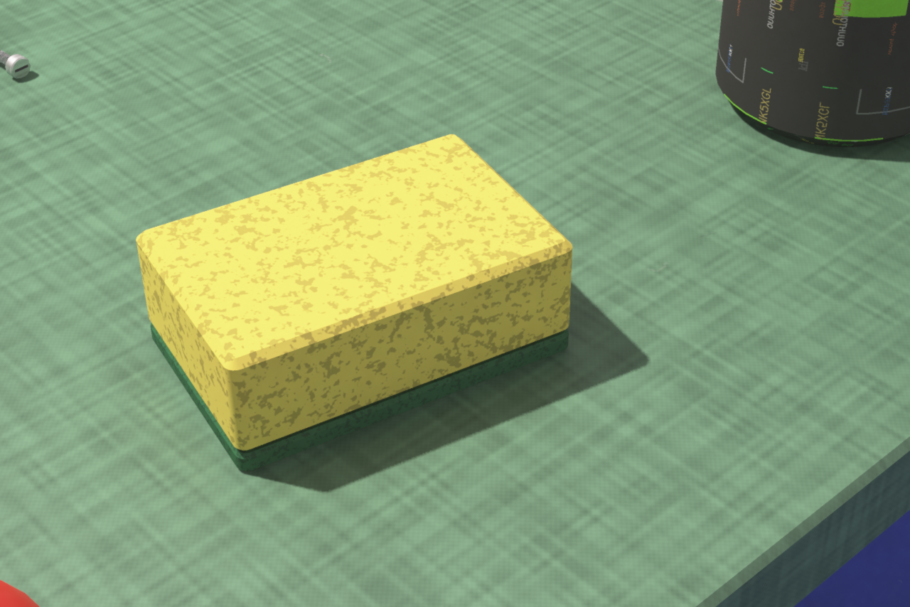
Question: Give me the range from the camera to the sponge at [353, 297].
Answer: Approx. 38.9 centimetres.

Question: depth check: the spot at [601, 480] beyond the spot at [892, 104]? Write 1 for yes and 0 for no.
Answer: 0

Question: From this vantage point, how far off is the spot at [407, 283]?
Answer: Approx. 39.3 centimetres.

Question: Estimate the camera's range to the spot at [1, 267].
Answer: Approx. 45.8 centimetres.

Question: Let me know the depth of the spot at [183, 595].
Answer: Approx. 36.2 centimetres.

